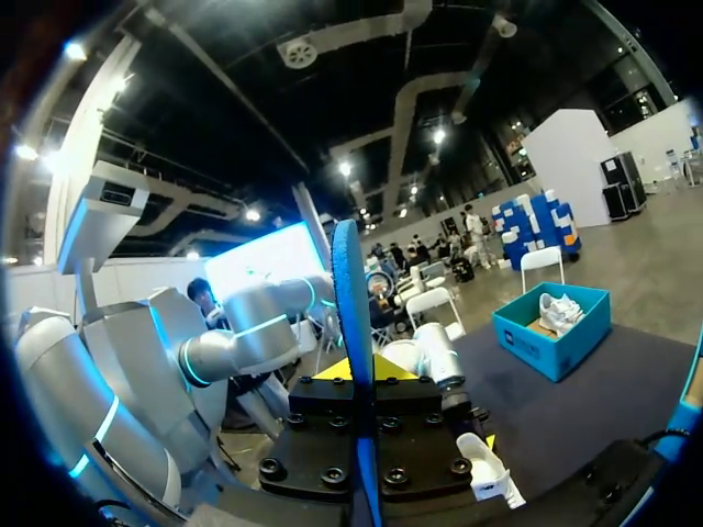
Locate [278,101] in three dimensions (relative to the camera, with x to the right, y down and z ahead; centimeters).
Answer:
(-135.1, -258.4, 265.4)

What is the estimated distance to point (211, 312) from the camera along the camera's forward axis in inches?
56.52

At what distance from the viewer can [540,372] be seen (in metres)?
0.493

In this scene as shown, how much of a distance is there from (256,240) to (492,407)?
200.4cm

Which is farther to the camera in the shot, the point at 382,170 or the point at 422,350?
the point at 382,170

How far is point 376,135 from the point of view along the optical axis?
440.8cm

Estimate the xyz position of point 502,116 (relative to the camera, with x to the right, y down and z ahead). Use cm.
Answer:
(362.1, -409.2, 436.0)

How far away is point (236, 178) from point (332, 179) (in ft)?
7.810

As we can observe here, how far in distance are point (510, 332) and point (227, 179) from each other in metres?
4.724

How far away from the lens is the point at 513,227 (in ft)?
12.736

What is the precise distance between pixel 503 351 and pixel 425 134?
562.4cm

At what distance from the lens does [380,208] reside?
6.293 meters

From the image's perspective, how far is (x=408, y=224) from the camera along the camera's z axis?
6.218 metres

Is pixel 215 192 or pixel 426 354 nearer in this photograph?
pixel 426 354

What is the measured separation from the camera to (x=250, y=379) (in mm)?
1395

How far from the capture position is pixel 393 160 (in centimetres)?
552.6

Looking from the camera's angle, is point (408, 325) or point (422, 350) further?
point (408, 325)

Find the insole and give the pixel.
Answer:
[354,331]
